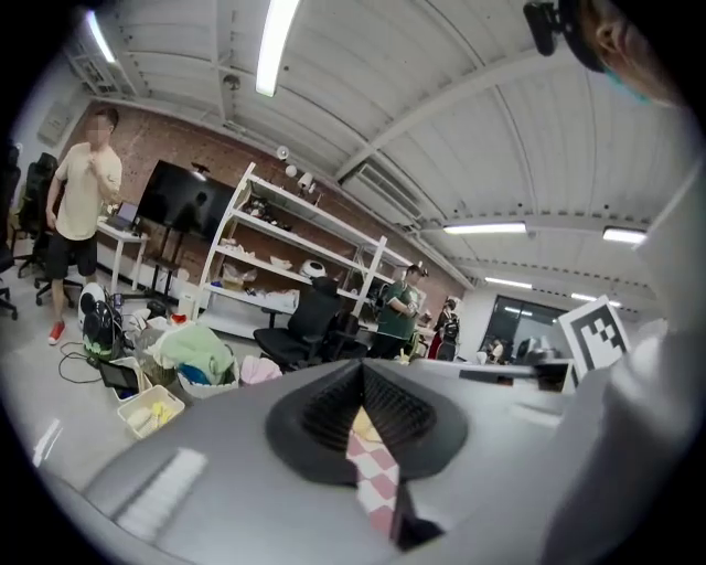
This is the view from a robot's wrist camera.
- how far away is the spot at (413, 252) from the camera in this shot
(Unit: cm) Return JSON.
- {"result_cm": 365.5}
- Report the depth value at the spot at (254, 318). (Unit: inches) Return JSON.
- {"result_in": 84.2}
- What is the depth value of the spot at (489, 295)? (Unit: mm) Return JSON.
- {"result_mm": 4650}
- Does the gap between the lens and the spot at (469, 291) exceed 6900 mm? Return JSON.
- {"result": false}
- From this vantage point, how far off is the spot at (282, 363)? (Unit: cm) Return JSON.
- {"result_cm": 145.2}
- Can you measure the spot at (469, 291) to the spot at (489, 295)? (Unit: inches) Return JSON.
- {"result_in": 27.4}
